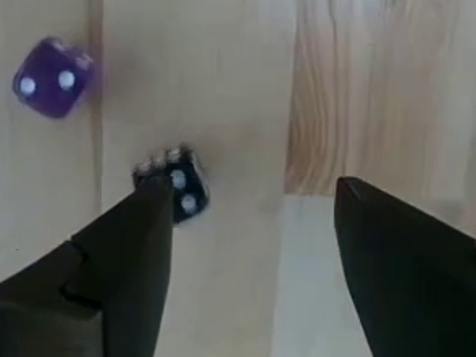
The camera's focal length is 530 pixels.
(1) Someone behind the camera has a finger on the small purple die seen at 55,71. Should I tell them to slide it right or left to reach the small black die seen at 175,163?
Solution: right
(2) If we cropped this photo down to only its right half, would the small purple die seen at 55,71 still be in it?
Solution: no
